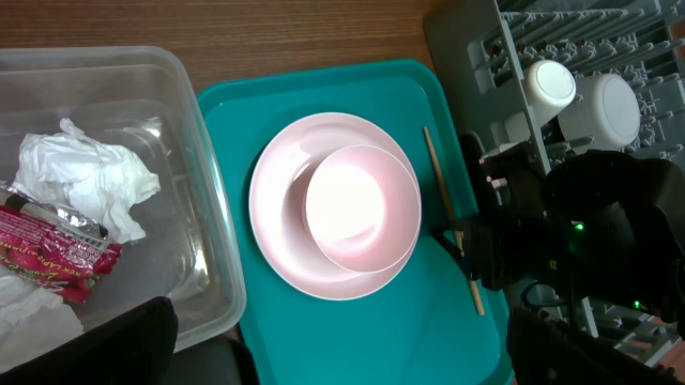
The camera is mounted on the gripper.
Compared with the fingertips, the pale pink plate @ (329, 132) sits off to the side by 1.5 cm to the left.
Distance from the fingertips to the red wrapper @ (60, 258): 23.3 cm.
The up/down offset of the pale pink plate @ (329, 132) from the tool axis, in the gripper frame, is 2.9 cm down.
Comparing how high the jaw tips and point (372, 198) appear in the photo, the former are lower.
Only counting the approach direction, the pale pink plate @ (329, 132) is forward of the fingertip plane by 28.1 cm.
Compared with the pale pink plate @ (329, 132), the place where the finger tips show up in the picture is lower.
